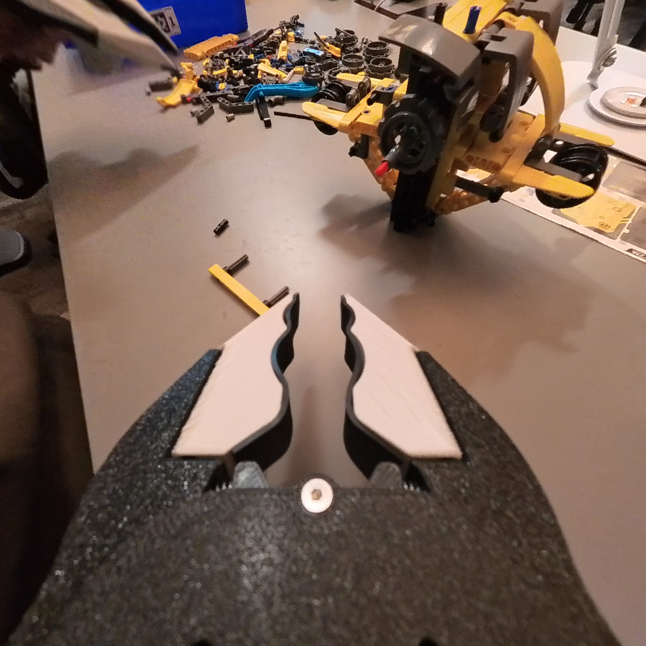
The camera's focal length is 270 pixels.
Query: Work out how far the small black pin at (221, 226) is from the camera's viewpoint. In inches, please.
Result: 9 inches.
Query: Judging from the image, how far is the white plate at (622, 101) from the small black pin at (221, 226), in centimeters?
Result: 45 centimeters.
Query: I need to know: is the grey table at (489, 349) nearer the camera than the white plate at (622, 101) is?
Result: Yes.
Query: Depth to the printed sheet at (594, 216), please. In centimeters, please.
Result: 23 centimeters.
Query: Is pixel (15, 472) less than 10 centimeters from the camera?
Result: No.
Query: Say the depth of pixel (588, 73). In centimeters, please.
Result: 35 centimeters.
